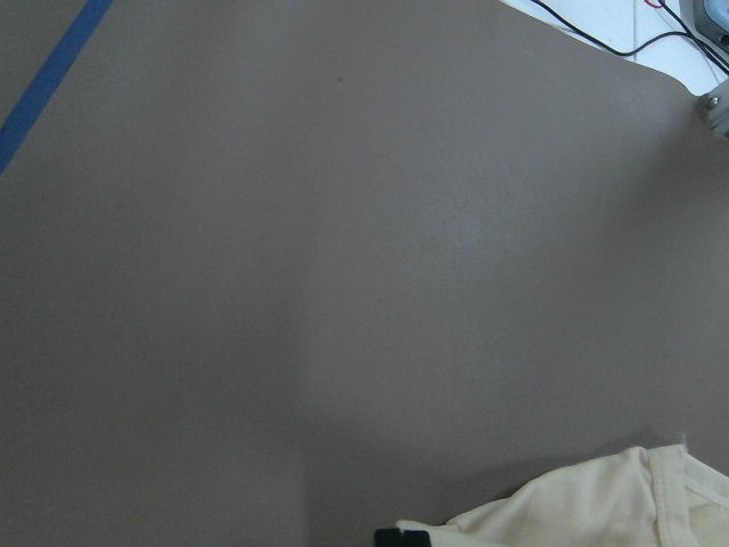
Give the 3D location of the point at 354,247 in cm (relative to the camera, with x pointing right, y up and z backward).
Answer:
(-0.5, 1.4, -24.9)

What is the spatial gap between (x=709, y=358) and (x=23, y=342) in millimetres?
334

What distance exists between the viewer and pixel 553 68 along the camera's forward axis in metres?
0.340

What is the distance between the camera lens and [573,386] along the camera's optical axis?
26.0 cm

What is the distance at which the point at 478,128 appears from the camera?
301 millimetres

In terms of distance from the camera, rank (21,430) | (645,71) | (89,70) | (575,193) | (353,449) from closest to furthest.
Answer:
(21,430) → (353,449) → (89,70) → (575,193) → (645,71)

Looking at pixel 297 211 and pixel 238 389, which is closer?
pixel 238 389

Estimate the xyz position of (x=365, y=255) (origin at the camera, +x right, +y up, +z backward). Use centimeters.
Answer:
(0.0, 1.0, -24.9)

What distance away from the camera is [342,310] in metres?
0.236

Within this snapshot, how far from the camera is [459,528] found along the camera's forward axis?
21.5 cm

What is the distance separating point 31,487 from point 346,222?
0.527ft

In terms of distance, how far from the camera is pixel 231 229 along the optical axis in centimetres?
23.3

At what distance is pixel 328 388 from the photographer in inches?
8.73

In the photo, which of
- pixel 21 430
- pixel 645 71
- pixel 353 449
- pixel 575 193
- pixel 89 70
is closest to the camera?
pixel 21 430

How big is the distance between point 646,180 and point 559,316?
125 millimetres

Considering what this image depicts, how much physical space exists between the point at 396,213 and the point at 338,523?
0.142 metres

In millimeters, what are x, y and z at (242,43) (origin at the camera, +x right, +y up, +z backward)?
(-63, 119, -270)

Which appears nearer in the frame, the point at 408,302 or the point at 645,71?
the point at 408,302

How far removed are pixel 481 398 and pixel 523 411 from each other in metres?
0.022

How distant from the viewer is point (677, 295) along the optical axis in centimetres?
30.4

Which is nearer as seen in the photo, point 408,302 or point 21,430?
point 21,430

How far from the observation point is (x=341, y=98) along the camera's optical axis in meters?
0.278

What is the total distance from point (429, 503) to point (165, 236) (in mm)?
156
